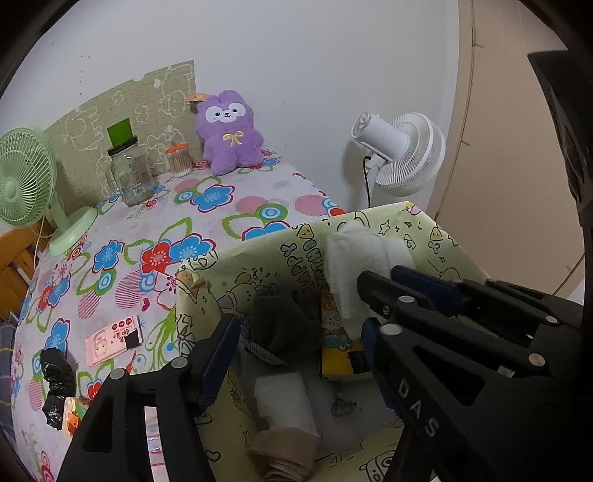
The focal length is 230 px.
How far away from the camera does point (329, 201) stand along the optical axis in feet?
1.164

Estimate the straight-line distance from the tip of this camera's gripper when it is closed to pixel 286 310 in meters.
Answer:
0.021

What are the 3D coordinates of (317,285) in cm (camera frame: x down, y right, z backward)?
(2.2, 1.5, -18.8)

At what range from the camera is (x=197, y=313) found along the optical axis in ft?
0.401

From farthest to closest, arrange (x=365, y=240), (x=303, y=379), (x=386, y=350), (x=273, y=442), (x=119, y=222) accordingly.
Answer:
(x=119, y=222) > (x=303, y=379) > (x=365, y=240) > (x=273, y=442) > (x=386, y=350)

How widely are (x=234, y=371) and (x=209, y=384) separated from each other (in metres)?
0.089

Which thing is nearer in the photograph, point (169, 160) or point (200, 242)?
point (200, 242)

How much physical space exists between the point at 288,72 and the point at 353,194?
0.531 meters

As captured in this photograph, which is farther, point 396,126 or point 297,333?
point 396,126

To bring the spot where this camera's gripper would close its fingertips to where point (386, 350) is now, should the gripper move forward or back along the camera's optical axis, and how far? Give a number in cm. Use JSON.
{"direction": "back", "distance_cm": 6.5}

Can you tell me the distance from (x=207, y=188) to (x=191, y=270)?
0.329m

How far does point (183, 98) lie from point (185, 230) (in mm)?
370

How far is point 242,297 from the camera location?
166 mm

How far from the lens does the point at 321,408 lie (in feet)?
0.481

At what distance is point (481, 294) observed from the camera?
9.3cm

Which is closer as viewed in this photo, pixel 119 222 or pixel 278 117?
pixel 119 222

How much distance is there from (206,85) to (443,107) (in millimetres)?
988

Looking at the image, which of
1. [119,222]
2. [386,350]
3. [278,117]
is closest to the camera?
[386,350]

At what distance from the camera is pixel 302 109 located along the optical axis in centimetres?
55.5

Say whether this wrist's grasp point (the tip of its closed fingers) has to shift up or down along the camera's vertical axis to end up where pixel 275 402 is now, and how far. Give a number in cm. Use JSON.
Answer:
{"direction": "down", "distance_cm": 5.8}

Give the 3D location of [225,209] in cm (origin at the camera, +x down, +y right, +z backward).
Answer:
(-7.9, -11.7, -34.6)

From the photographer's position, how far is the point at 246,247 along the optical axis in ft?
0.466

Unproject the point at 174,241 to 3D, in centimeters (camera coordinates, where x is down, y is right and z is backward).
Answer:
(-2.6, -18.3, -29.9)

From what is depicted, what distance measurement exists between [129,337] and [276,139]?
23.61 inches

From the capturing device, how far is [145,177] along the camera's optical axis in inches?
14.74

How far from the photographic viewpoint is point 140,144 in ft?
1.359

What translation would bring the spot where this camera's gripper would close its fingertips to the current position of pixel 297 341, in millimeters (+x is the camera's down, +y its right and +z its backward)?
(21, -1, -18)
